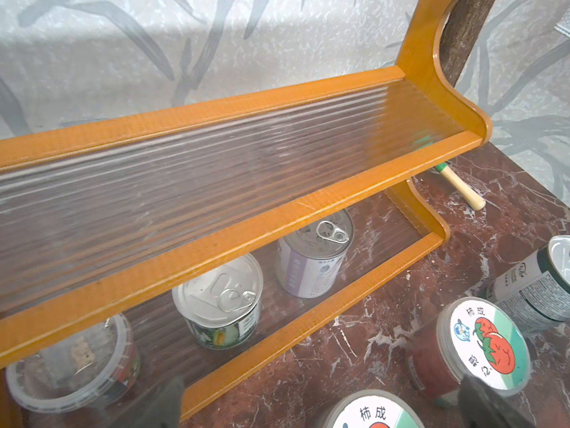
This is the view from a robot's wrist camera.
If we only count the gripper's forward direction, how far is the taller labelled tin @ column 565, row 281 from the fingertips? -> about 0.164 m
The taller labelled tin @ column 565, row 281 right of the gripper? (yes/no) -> yes
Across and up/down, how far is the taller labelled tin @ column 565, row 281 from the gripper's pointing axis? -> right 0.242 m, then down 0.077 m
